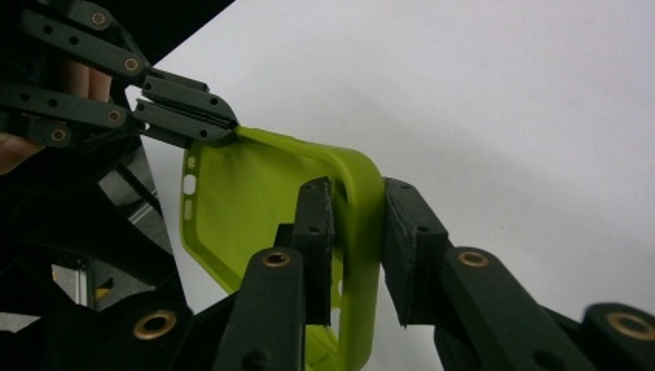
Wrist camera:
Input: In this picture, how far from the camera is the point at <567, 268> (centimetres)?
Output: Approx. 16.2 centimetres
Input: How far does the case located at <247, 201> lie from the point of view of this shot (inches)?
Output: Approx. 6.1 inches
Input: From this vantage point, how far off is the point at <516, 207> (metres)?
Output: Approx. 0.186 metres
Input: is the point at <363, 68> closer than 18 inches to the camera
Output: Yes
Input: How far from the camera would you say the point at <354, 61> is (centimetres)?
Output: Approx. 30.6 centimetres
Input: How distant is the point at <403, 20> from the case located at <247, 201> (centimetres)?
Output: Approx. 24.3 centimetres
